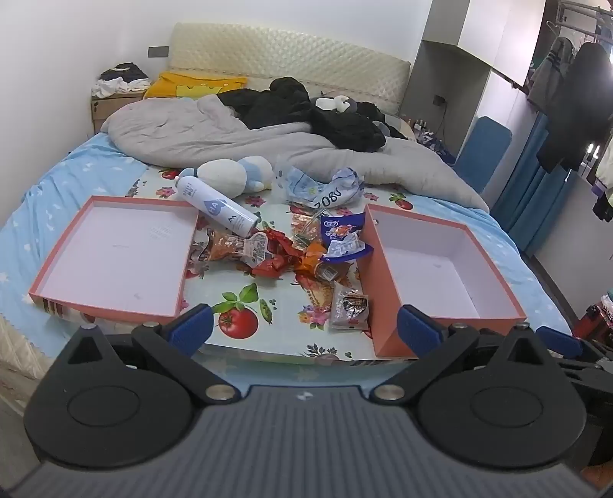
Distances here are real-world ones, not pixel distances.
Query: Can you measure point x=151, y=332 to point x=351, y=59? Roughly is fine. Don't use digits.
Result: two thousand two hundred fifty-three millimetres
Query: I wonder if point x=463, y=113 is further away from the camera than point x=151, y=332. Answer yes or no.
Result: yes
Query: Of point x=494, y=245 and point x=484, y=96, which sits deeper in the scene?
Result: point x=484, y=96
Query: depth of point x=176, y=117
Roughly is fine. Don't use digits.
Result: one thousand ninety-four millimetres
